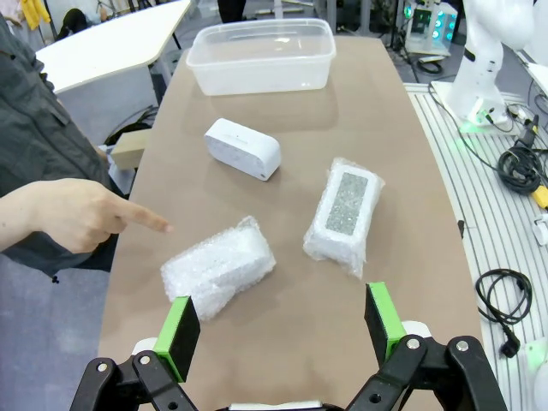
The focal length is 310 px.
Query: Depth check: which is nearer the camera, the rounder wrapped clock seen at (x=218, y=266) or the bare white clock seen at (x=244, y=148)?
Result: the rounder wrapped clock
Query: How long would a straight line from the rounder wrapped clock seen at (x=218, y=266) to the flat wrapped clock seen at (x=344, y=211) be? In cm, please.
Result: about 19.3 centimeters
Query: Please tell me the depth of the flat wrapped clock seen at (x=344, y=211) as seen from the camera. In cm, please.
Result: about 44.1 centimeters
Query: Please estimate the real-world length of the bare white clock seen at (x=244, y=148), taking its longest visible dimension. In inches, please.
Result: about 5.6 inches
